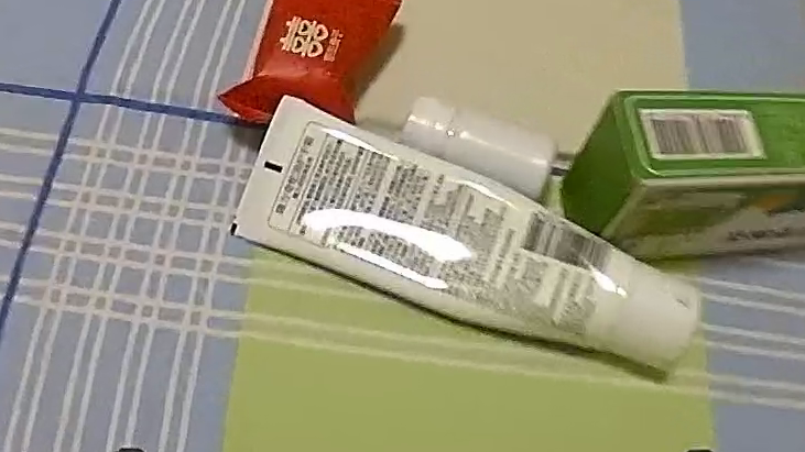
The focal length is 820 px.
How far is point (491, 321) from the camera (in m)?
0.24
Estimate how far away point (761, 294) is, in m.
0.27
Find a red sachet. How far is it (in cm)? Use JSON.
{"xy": [318, 43], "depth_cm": 25.6}
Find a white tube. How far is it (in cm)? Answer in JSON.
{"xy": [470, 250], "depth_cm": 24.2}
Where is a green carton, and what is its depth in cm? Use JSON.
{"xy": [746, 173], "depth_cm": 22.4}
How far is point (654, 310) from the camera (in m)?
0.23
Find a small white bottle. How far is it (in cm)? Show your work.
Pixel: (476, 136)
Edge pixels: (408, 111), (552, 173)
Size in the image = sqrt((552 - 408)^2 + (173 - 111)^2) = 157 px
Actual size ≈ 4.9 cm
Distance = focal length * actual size / size in the image = 820 * 4.9 / 157 = 25.6 cm
